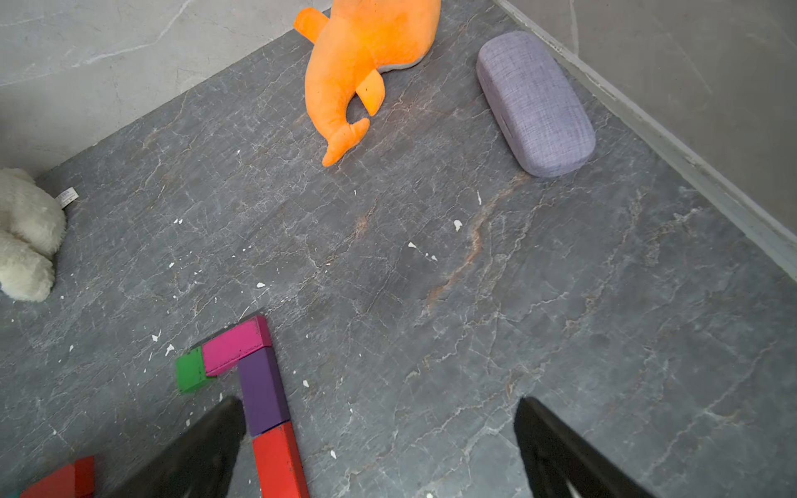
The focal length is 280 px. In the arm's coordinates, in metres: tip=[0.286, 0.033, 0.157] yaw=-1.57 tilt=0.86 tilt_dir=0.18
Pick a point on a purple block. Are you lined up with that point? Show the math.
Purple block: pixel (267, 412)
Spot straight below the gripper: (422, 386)
Gap right in the picture ≈ -0.128 m
Gap up in the picture ≈ -0.020 m
Picture right, in the arm's axes = (cos(yaw), sin(yaw)) = (cos(-1.57), sin(-1.57)) = (0.001, -1.000)
Picture up, in the arm's axes = (-sin(yaw), cos(yaw)) = (1.000, 0.001)
Move = gap right × picture right + gap up × picture up = -0.128 × (0.001, -1.000) + (-0.020) × (1.000, 0.001) = (-0.020, 0.128) m
Goal = tip + move = (0.286, 0.033) + (-0.020, 0.128) = (0.266, 0.161) m
Distance to move = √((-0.020)² + 0.128²) = 0.130 m
Lined up (within 0.02 m)? 0.130 ≥ 0.02, so no
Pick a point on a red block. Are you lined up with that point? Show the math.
Red block: pixel (278, 460)
Spot straight below the gripper: (422, 386)
Gap right in the picture ≈ -0.114 m
Gap up in the picture ≈ -0.051 m
Picture right, in the arm's axes = (cos(yaw), sin(yaw)) = (cos(-1.57), sin(-1.57)) = (0.001, -1.000)
Picture up, in the arm's axes = (-sin(yaw), cos(yaw)) = (1.000, 0.001)
Move = gap right × picture right + gap up × picture up = -0.114 × (0.001, -1.000) + (-0.051) × (1.000, 0.001) = (-0.051, 0.114) m
Goal = tip + move = (0.286, 0.033) + (-0.051, 0.114) = (0.235, 0.147) m
Distance to move = √((-0.051)² + 0.114²) = 0.125 m
Lined up (within 0.02 m)? 0.125 ≥ 0.02, so no
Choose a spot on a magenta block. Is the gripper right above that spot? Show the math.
Magenta block: pixel (247, 338)
Spot straight below the gripper: (422, 386)
Gap right in the picture ≈ -0.157 m
Gap up in the picture ≈ 0.036 m
Picture right, in the arm's axes = (cos(yaw), sin(yaw)) = (cos(-1.57), sin(-1.57)) = (0.001, -1.000)
Picture up, in the arm's axes = (-sin(yaw), cos(yaw)) = (1.000, 0.001)
Move = gap right × picture right + gap up × picture up = -0.157 × (0.001, -1.000) + 0.036 × (1.000, 0.001) = (0.036, 0.157) m
Goal = tip + move = (0.286, 0.033) + (0.036, 0.157) = (0.322, 0.190) m
Distance to move = √(0.036² + 0.157²) = 0.161 m
Lined up (within 0.02 m)? 0.161 ≥ 0.02, so no
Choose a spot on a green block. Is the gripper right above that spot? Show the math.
Green block: pixel (192, 377)
Spot straight below the gripper: (422, 386)
Gap right in the picture ≈ -0.208 m
Gap up in the picture ≈ 0.004 m
Picture right, in the arm's axes = (cos(yaw), sin(yaw)) = (cos(-1.57), sin(-1.57)) = (0.001, -1.000)
Picture up, in the arm's axes = (-sin(yaw), cos(yaw)) = (1.000, 0.001)
Move = gap right × picture right + gap up × picture up = -0.208 × (0.001, -1.000) + 0.004 × (1.000, 0.001) = (0.004, 0.208) m
Goal = tip + move = (0.286, 0.033) + (0.004, 0.208) = (0.290, 0.241) m
Distance to move = √(0.004² + 0.208²) = 0.208 m
Lined up (within 0.02 m)? 0.208 ≥ 0.02, so no
